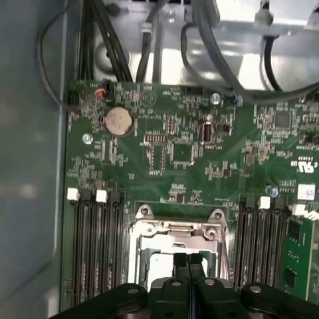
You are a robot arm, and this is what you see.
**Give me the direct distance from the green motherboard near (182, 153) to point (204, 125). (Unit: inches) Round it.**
About 1 inch apart.

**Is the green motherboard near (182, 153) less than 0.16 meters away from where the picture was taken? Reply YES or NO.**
NO

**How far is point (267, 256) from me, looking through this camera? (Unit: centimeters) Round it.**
19 centimeters, roughly.

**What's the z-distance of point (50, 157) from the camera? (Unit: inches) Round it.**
7 inches.

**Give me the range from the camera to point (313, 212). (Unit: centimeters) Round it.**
Point (313, 212) sits about 19 centimeters away.

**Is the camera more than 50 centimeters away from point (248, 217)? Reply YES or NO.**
NO

